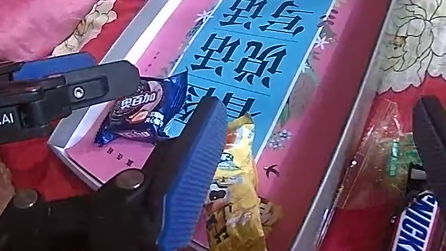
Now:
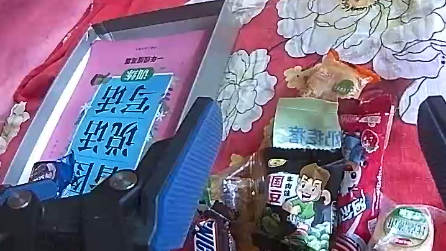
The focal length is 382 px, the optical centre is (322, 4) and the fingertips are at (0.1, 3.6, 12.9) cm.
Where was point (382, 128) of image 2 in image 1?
out of view
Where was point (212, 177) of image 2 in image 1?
[408, 137]
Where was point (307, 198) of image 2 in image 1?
out of view
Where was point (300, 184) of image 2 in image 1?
out of view
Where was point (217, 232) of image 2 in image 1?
[436, 210]
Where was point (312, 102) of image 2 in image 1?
out of view
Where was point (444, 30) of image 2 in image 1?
out of view
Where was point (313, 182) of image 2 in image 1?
out of view
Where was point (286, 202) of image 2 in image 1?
out of view
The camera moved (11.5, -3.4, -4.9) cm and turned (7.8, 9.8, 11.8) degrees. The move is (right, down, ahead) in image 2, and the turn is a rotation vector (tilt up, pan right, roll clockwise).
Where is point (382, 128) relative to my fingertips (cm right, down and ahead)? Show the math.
Match in image 1: out of view, so can't triangulate
Depth by eye ~ 20.9 cm
Right of the camera ~ 3.5 cm
Down from the camera ~ 7.1 cm
From the fingertips = (right, down, depth) - fingertips = (3.5, 7.1, 20.9) - (0.1, 3.6, 12.9) = (3.4, 3.5, 8.0) cm
Between the fingers? no
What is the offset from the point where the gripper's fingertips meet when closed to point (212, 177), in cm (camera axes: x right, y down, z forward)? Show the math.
Match in image 1: (408, 137)
Lens distortion: too large to triangulate
Depth by eye ~ 23.8 cm
Right of the camera ~ -7.7 cm
Down from the camera ~ 12.0 cm
From the fingertips = (right, down, depth) - fingertips = (-7.7, 12.0, 23.8) - (0.1, 3.6, 12.9) = (-7.8, 8.4, 10.9) cm
Between the fingers? no
